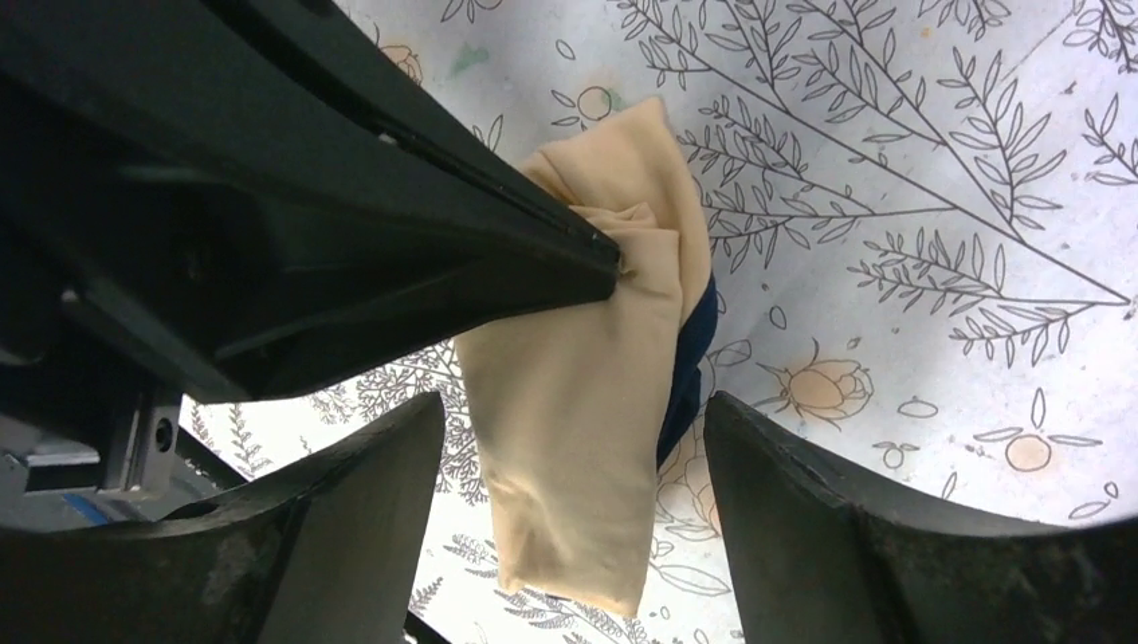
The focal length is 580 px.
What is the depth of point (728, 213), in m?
0.14
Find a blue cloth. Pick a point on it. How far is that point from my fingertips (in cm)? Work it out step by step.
Where the fingertips would meet: pixel (571, 400), depth ≈ 14.9 cm
Blue cloth: pixel (697, 332), depth ≈ 13.7 cm
Ahead = object depth - fingertip depth = 13.7 - 14.9 = -1.2 cm
Right of the fingertips ≈ 3.0 cm
Down from the fingertips ≈ -1.7 cm
Total distance = sqrt(ahead^2 + right^2 + down^2) = sqrt((-1.2)^2 + 3.0^2 + (-1.7)^2) = 3.7 cm
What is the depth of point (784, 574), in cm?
9.1
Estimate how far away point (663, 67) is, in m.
0.14
